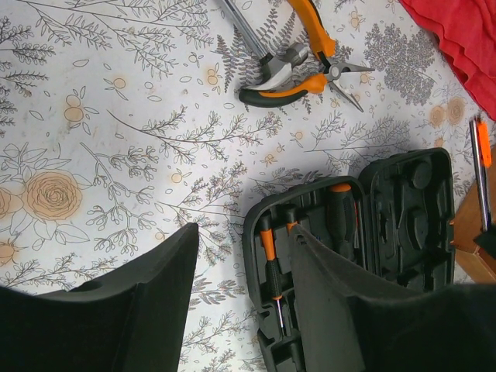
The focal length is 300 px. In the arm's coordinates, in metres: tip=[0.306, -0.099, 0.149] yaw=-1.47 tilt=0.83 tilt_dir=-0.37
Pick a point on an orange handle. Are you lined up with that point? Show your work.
Orange handle: at (267, 239)
Where the gripper would land if lowered vertically: (177, 188)
Gap right in the image ≈ 0.078 m
Gap up in the image ≈ -0.050 m
Image right, in the arm's axes = (cos(yaw), sin(yaw)) = (cos(-1.47), sin(-1.47)) = (0.101, -0.995)
Image up, in the arm's axes = (-sin(yaw), cos(yaw)) = (0.995, 0.101)
Move = gap right * image right + gap up * image up = 0.078 * (0.101, -0.995) + (-0.050) * (0.995, 0.101) = (-0.042, -0.083) m
Target = tip + move = (0.306, -0.099) + (-0.042, -0.083) = (0.264, -0.182) m
Length of the move = sqrt((-0.042)^2 + (-0.083)^2) = 0.093 m
Lined up (within 0.02 m)? 0.093 >= 0.02, so no
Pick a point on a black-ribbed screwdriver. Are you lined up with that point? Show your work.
Black-ribbed screwdriver: at (273, 274)
Where the gripper would land if lowered vertically: (177, 188)
Gap right in the image ≈ 0.085 m
Gap up in the image ≈ -0.088 m
Image right, in the arm's axes = (cos(yaw), sin(yaw)) = (cos(-1.47), sin(-1.47)) = (0.101, -0.995)
Image up, in the arm's axes = (-sin(yaw), cos(yaw)) = (0.995, 0.101)
Move = gap right * image right + gap up * image up = 0.085 * (0.101, -0.995) + (-0.088) * (0.995, 0.101) = (-0.079, -0.093) m
Target = tip + move = (0.306, -0.099) + (-0.079, -0.093) = (0.227, -0.192) m
Length of the move = sqrt((-0.079)^2 + (-0.093)^2) = 0.122 m
Lined up (within 0.02 m)? 0.122 >= 0.02, so no
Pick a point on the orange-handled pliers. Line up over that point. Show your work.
Orange-handled pliers: at (322, 46)
Where the gripper would land if lowered vertically: (177, 188)
Gap right in the image ≈ 0.139 m
Gap up in the image ≈ 0.135 m
Image right, in the arm's axes = (cos(yaw), sin(yaw)) = (cos(-1.47), sin(-1.47)) = (0.101, -0.995)
Image up, in the arm's axes = (-sin(yaw), cos(yaw)) = (0.995, 0.101)
Move = gap right * image right + gap up * image up = 0.139 * (0.101, -0.995) + 0.135 * (0.995, 0.101) = (0.148, -0.125) m
Target = tip + move = (0.306, -0.099) + (0.148, -0.125) = (0.454, -0.224) m
Length of the move = sqrt(0.148^2 + (-0.125)^2) = 0.194 m
Already lined up (within 0.02 m)? 0.194 >= 0.02, so no
